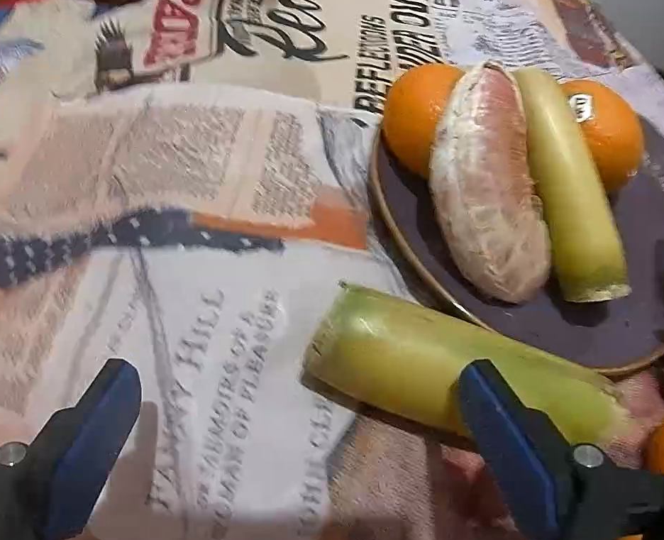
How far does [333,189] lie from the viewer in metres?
0.202

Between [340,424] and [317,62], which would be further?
[317,62]

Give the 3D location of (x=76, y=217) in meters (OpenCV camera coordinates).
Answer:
(-0.130, -0.026, 0.194)

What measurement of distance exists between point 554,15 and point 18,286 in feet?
1.913

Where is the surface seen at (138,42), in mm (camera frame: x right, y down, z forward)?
(-143, -170, 272)

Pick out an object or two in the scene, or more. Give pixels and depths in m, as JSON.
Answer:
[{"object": "newspaper-print cloth", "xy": [157, 186], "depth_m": 0.187}, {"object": "dark round plate", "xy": [626, 328], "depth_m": 0.173}]

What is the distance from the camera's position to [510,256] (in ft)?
0.527

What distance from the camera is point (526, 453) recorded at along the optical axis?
77 mm

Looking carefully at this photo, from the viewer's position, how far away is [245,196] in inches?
7.52

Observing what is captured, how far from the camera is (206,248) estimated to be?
0.170 meters

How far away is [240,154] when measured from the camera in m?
0.204

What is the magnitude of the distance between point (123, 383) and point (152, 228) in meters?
0.090

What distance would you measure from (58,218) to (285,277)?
5.20 inches

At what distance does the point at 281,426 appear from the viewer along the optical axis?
5.36 inches

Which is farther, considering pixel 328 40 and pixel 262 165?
pixel 328 40

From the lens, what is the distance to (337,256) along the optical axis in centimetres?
17.9

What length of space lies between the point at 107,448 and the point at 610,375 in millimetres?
182
